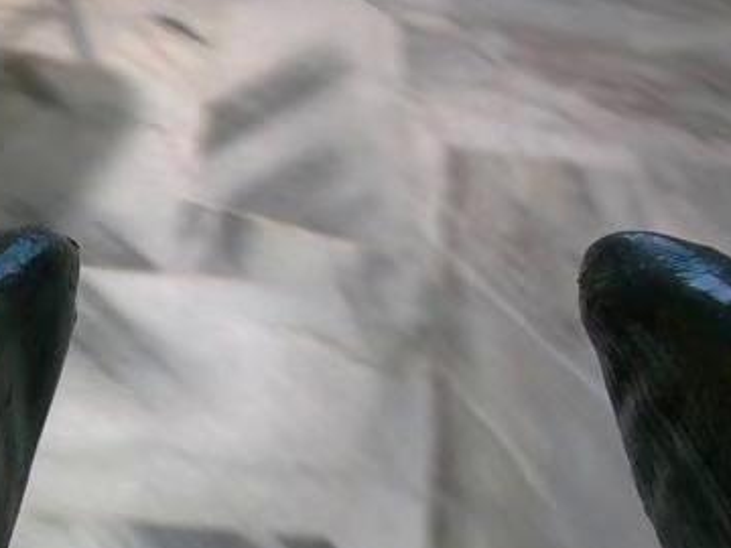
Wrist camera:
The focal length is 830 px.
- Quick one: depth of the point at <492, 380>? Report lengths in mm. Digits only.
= 1001
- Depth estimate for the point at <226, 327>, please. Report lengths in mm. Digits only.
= 970
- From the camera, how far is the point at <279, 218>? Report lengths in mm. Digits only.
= 1101
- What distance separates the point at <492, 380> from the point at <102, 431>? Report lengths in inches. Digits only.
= 17.7
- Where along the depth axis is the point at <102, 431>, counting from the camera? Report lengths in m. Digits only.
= 0.858
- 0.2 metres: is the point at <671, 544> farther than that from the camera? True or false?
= false
